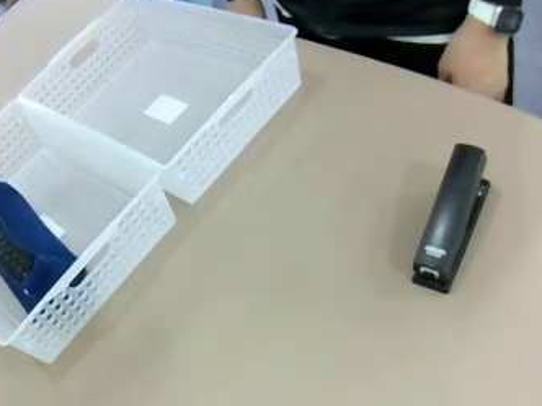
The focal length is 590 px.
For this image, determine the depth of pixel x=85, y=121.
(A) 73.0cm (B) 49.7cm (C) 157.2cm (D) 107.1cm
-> A
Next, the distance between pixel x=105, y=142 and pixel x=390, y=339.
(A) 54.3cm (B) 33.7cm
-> B
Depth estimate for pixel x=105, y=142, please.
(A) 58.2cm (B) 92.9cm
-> A
